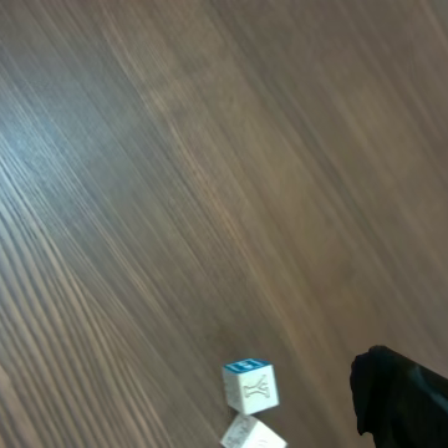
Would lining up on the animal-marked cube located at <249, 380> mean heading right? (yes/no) Yes
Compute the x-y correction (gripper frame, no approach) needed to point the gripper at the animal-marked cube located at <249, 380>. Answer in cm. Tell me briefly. It's 6.0 cm right and 16.0 cm down.
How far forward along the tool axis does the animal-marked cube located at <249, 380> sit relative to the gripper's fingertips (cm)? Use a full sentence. Moving straight along its axis, the tool tip reaches the level of the animal-marked cube located at <249, 380> after 14.5 cm.
